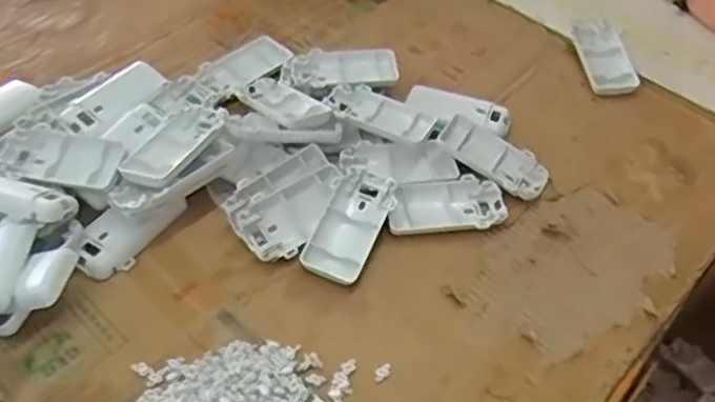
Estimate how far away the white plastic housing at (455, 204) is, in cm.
58.1
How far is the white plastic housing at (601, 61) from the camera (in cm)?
71.4
